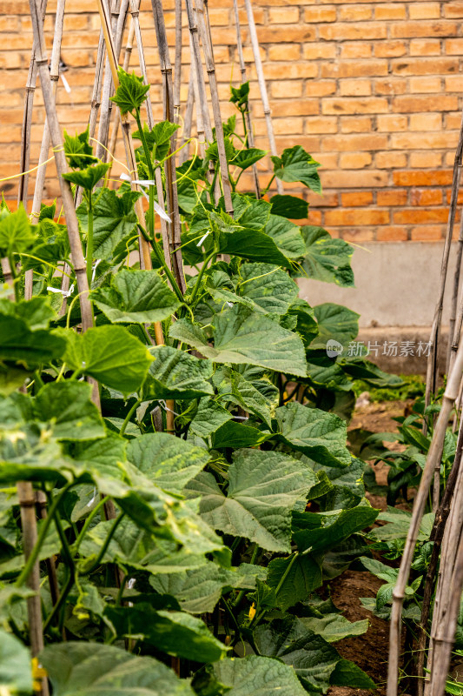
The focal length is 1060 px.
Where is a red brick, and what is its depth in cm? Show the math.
Location: (356, 217)
Edges: (325, 217), (389, 217)
Span in pixels = 389 - 325 = 64 px
Physical span ≈ 23.2 cm
Distance = focal length * physical span / span in pixels = 1060 * 23.2 / 64 = 384.2 cm
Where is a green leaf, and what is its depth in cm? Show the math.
Location: (246, 341)
Edges: (173, 325), (303, 353)
Span in pixels = sqrt((303 - 173)^2 + (353 - 325)^2) = 133 px
Physical span ≈ 19.7 cm
Distance = focal length * physical span / span in pixels = 1060 * 19.7 / 133 = 157.0 cm
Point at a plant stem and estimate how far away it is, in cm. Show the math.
Location: (42, 536)
Edges: (18, 586), (71, 481)
Span in pixels = sqrt((71 - 18)^2 + (586 - 481)^2) = 118 px
Physical span ≈ 12.9 cm
Distance = focal length * physical span / span in pixels = 1060 * 12.9 / 118 = 115.9 cm
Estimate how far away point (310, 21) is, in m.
3.71
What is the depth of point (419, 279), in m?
3.86
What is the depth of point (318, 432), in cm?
174.7
